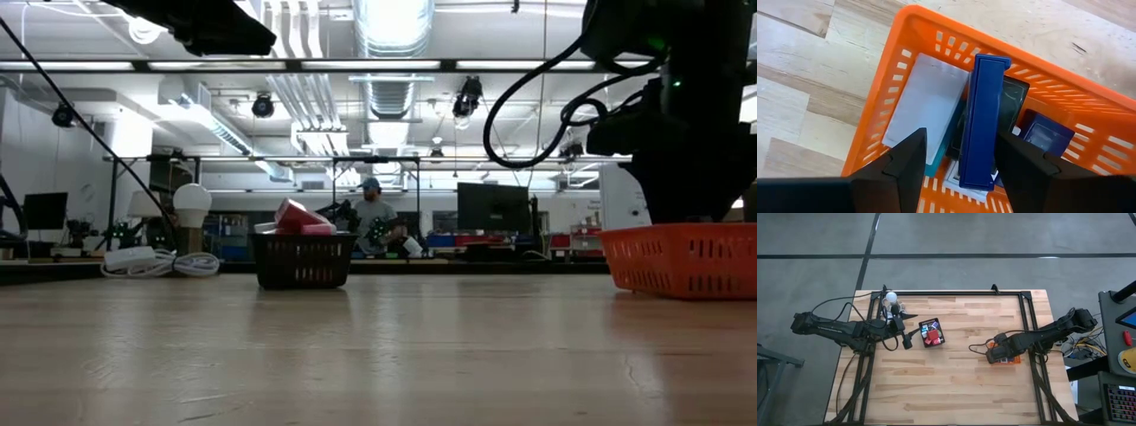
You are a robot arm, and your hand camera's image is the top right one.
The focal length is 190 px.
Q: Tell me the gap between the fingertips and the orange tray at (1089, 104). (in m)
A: 0.084 m
